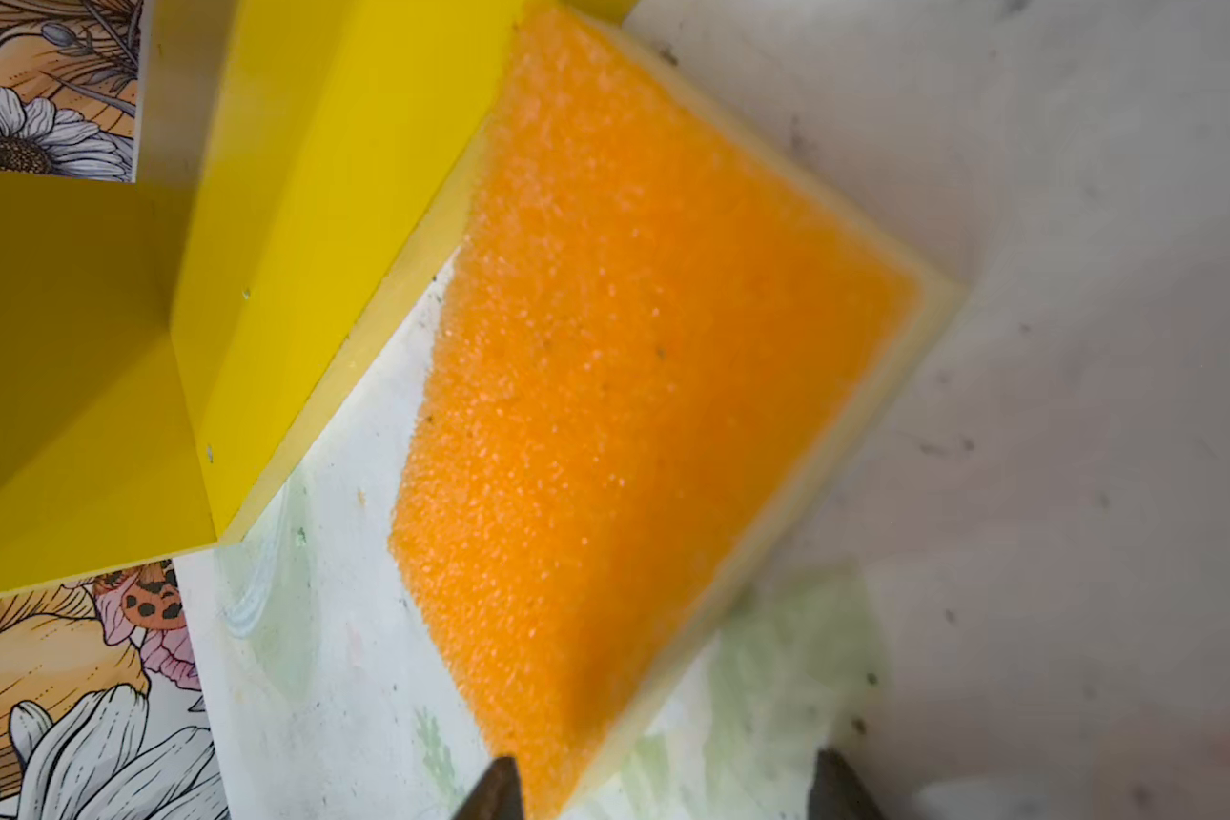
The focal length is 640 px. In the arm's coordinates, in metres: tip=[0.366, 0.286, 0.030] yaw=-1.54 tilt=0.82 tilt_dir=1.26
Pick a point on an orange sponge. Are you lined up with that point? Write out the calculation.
Orange sponge: pixel (686, 321)
Spot straight below the gripper: (741, 726)
Gap right in the picture ≈ 0.003 m
Gap up in the picture ≈ 0.064 m
Picture right, in the arm's axes = (cos(yaw), sin(yaw)) = (cos(-1.54), sin(-1.54)) = (0.031, -1.000)
Picture up, in the arm's axes = (-sin(yaw), cos(yaw)) = (1.000, 0.031)
Move = gap right × picture right + gap up × picture up = 0.003 × (0.031, -1.000) + 0.064 × (1.000, 0.031) = (0.064, -0.001) m
Target = tip + move = (0.366, 0.286) + (0.064, -0.001) = (0.430, 0.285) m
Distance to move = √(0.064² + (-0.001)²) = 0.064 m
Lined up (within 0.02 m)? 0.064 ≥ 0.02, so no
